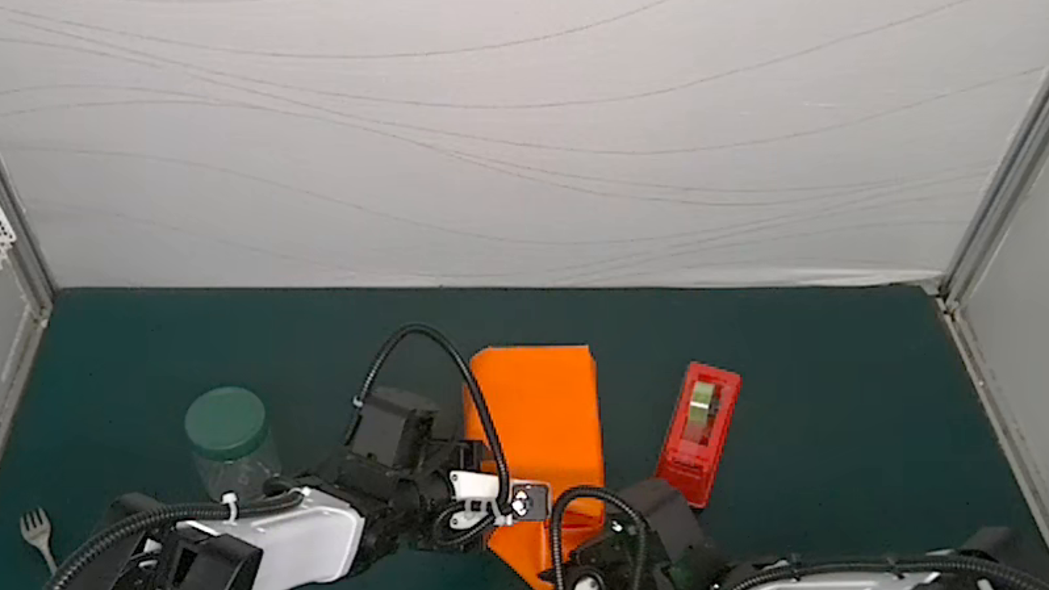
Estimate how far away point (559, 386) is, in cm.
105.0
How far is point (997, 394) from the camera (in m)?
1.206
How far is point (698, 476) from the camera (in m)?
1.003
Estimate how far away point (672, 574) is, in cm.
75.9
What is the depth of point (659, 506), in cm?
76.5
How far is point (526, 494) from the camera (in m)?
0.846
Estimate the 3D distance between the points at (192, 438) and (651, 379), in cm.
50.1
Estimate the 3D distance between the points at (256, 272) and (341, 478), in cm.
54.2
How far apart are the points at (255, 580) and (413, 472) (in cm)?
27.9
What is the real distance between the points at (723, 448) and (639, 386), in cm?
11.4
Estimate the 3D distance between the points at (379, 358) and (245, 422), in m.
0.246
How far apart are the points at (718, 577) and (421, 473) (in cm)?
25.9
